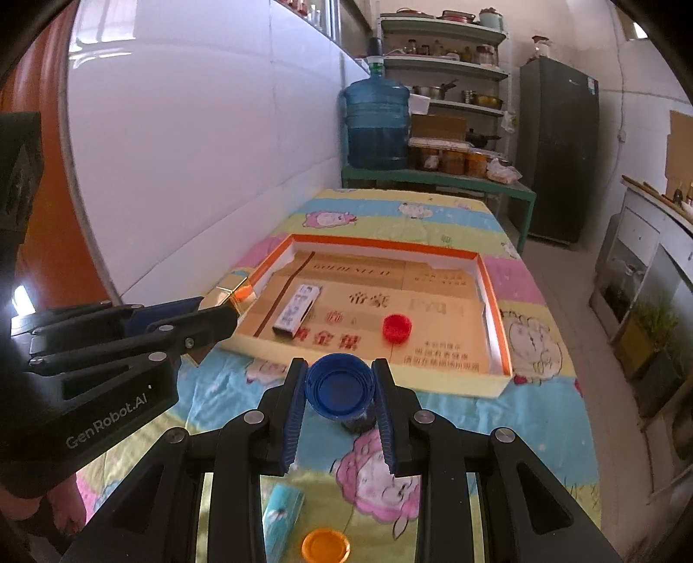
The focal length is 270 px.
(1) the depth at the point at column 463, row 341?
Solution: 0.263 meters.
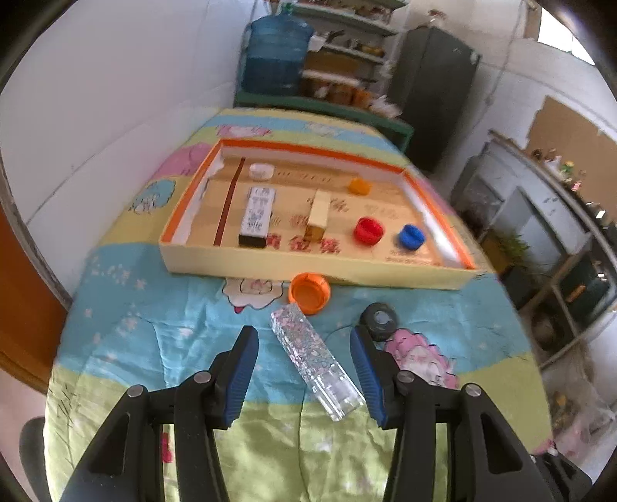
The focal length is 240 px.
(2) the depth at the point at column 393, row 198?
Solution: 0.315 meters.
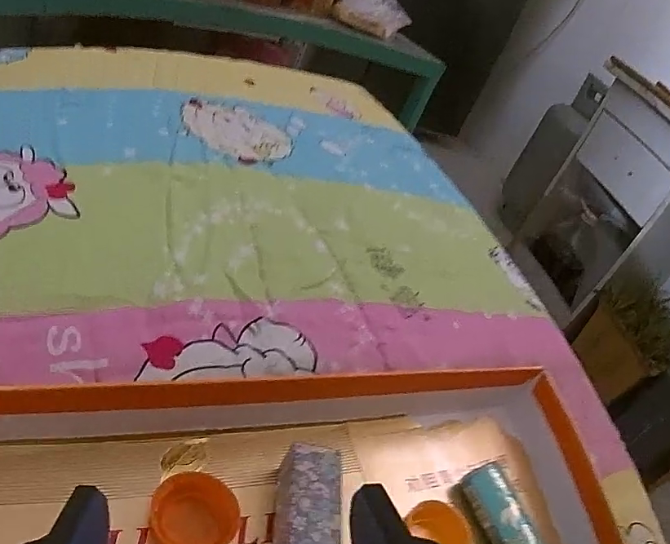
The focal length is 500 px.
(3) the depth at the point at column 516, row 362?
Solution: 0.303 meters.
